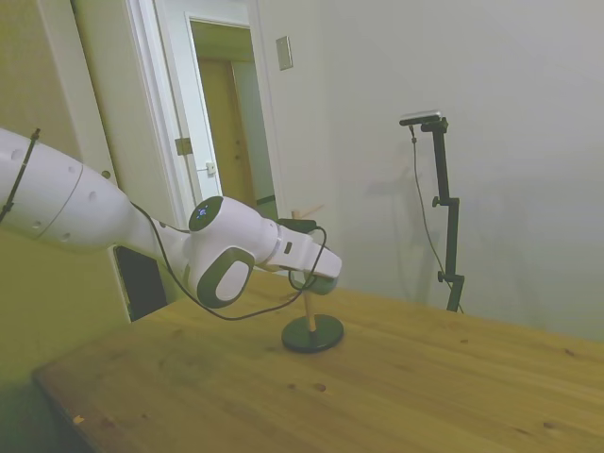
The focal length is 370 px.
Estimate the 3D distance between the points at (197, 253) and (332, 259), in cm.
23.4
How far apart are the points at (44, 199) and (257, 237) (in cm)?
29.7
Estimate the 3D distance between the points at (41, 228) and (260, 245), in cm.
30.6
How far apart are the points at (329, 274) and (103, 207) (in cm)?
37.4
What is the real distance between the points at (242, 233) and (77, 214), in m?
0.232
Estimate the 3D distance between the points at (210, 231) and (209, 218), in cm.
2.0
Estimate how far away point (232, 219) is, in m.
0.576
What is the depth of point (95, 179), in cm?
45.1
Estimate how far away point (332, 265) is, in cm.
65.7
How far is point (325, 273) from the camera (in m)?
0.647
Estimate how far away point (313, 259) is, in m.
0.638
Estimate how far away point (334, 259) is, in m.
0.661
